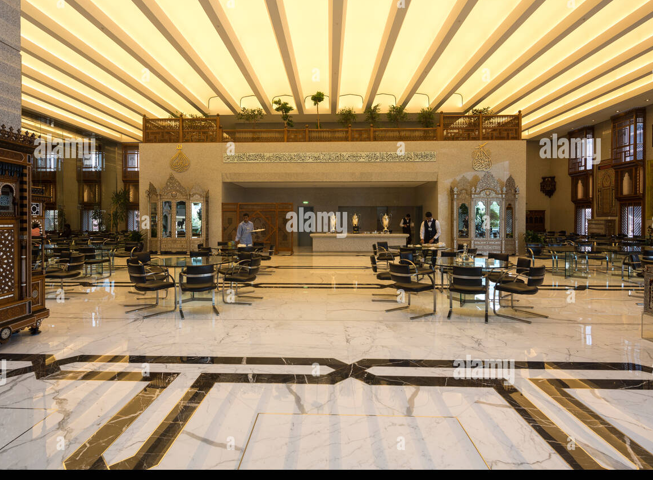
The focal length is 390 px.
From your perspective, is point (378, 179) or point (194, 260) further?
point (378, 179)

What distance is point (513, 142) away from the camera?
1315 centimetres

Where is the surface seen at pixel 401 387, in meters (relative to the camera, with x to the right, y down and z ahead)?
(0.55, 1.09, 2.83)

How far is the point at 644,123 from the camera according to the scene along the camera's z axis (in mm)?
14031

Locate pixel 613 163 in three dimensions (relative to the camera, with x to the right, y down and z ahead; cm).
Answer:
(1104, -294, 1527)

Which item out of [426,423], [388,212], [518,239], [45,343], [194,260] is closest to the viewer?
[426,423]

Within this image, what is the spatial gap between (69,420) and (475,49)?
12883 mm

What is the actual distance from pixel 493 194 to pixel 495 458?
40.4 feet

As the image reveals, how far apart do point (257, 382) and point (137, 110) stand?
16067mm

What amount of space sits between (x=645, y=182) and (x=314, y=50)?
12.3 m

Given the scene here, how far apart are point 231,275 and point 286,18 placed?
7.15 metres

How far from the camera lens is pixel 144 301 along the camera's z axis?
5955 mm

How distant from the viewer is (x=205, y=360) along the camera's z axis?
336 cm

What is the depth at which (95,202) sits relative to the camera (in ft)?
61.5

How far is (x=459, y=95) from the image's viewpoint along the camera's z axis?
15.6 metres

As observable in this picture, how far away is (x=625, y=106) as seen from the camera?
13.7m

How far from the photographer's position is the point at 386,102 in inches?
658

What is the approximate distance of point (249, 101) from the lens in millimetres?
16493

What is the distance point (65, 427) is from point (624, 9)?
40.7 ft

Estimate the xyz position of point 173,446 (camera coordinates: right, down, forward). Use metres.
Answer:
(-0.81, 1.10, 2.01)
